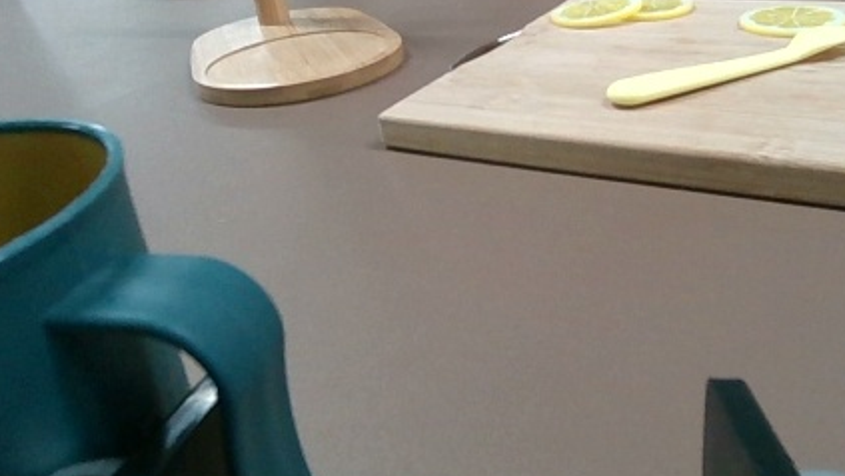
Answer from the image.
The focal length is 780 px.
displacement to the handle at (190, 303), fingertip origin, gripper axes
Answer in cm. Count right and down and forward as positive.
-3.8, -4.2, -5.1
